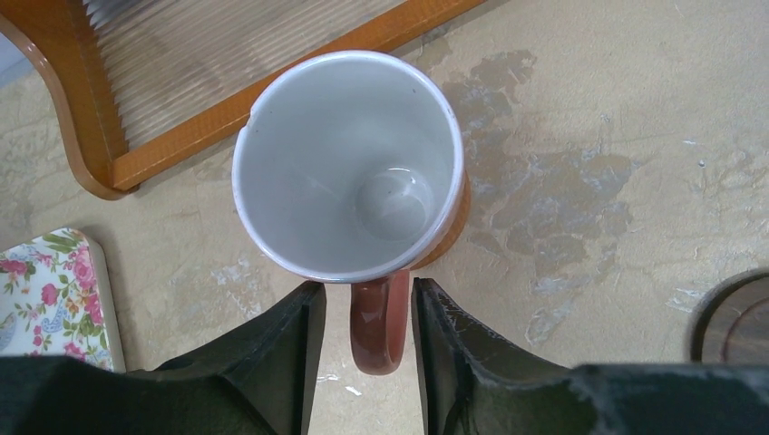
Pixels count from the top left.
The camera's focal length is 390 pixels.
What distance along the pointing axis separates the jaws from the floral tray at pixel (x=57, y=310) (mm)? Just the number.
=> 58
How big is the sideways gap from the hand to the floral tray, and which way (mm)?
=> 231 left
